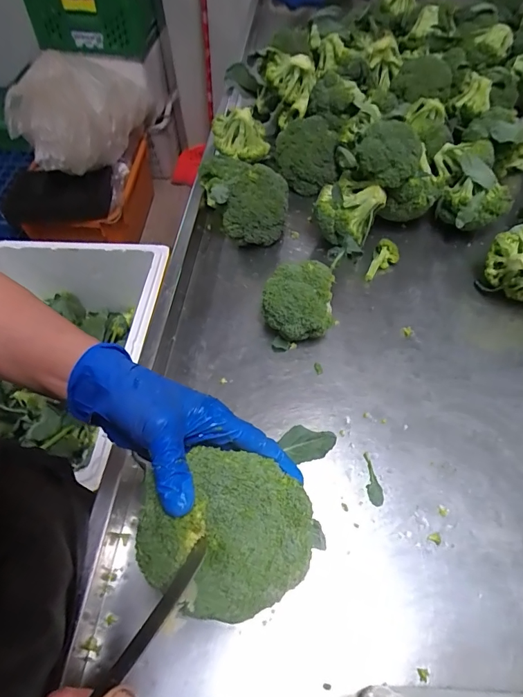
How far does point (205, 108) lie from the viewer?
5.598 ft

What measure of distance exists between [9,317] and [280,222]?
454mm

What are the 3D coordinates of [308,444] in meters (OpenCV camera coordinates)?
(0.039, 0.081, 0.348)

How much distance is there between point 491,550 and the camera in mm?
453

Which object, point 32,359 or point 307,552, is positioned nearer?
point 307,552

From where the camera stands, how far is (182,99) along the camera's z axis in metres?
1.803

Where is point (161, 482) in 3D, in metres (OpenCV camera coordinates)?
(-0.063, 0.084, 0.259)

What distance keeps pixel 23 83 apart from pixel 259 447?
1.582 metres

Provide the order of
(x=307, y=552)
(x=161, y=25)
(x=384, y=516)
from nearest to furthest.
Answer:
(x=307, y=552) < (x=384, y=516) < (x=161, y=25)

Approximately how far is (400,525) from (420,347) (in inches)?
9.82

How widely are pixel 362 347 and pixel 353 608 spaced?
1.057 ft

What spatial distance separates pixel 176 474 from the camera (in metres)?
0.262

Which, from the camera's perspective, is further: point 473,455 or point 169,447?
point 473,455

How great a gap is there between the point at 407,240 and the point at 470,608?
21.21 inches

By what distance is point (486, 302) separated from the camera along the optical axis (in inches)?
25.55

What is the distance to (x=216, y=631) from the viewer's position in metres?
0.412

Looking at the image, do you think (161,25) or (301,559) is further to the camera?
(161,25)

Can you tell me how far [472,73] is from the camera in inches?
32.31

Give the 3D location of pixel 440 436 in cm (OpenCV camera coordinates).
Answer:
(22.4, 11.0, 51.9)

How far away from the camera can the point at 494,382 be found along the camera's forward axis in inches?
22.10

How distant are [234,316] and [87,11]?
4.781ft

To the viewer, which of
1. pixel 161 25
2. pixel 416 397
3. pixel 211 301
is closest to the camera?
pixel 416 397

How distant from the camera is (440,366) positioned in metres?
0.576
